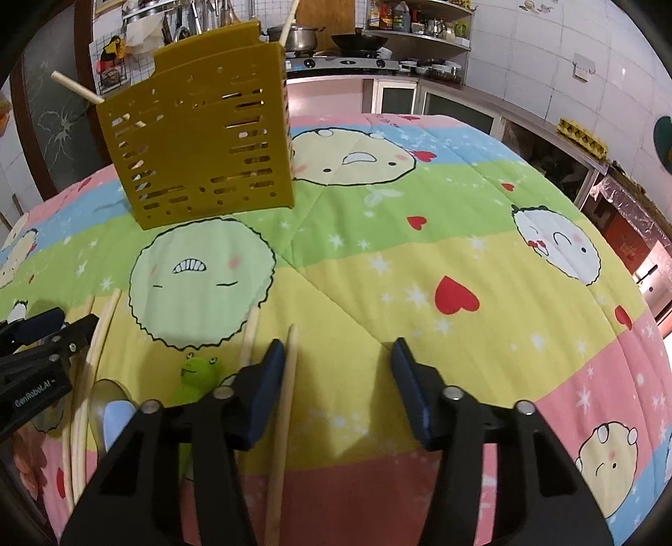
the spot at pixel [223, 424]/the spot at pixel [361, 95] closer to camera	the spot at pixel [223, 424]
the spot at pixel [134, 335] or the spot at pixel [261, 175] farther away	the spot at pixel [261, 175]
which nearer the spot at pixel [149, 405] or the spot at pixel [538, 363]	the spot at pixel [149, 405]
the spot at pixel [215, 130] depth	5.7 inches
